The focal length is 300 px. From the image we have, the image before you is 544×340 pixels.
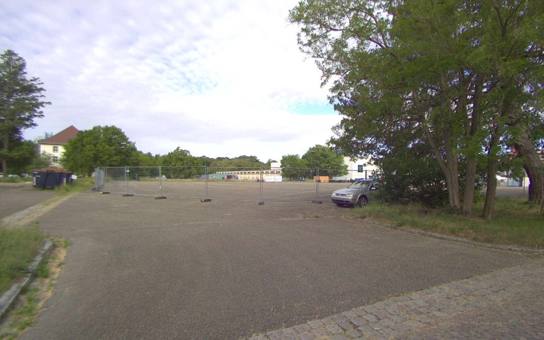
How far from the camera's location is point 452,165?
10.4 meters

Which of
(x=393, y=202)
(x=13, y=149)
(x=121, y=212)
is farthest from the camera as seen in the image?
(x=13, y=149)

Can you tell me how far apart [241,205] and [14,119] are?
7864 cm

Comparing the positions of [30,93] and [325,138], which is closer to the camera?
[325,138]

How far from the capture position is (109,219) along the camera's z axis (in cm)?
972

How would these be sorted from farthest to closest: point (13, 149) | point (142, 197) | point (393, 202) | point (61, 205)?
point (13, 149)
point (142, 197)
point (61, 205)
point (393, 202)

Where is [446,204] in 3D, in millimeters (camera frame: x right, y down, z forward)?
(6133, 1167, 10357)

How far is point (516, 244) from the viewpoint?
685 centimetres

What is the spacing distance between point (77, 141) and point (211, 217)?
2761 inches

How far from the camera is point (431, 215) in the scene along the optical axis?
10.0 m

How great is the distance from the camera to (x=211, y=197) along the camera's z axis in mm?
19208

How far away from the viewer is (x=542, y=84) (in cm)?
557

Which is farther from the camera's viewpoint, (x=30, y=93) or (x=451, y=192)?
(x=30, y=93)

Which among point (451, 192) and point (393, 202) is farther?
point (393, 202)

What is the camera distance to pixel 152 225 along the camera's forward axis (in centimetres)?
863

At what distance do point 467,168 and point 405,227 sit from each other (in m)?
3.46

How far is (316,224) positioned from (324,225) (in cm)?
35

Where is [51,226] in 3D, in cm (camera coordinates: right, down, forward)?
(-616, 152, 822)

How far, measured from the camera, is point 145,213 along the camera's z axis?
1116cm

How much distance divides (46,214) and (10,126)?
269ft

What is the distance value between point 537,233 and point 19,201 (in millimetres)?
20743

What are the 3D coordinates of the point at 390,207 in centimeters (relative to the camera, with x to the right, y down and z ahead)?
(420, 128, 1047)

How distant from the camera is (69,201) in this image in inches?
607
